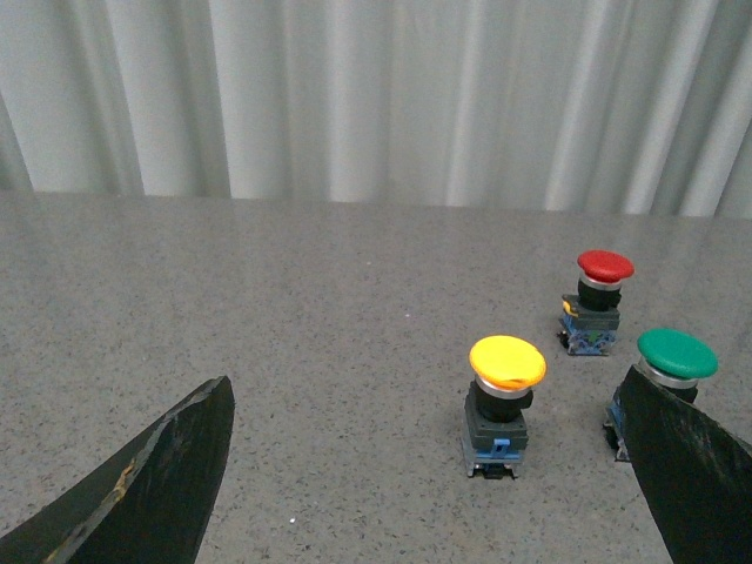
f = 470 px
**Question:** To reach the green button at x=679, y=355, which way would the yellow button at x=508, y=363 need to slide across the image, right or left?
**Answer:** right

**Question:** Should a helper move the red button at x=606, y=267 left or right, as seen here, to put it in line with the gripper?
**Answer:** left

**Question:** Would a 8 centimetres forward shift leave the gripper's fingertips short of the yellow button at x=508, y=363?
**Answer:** yes

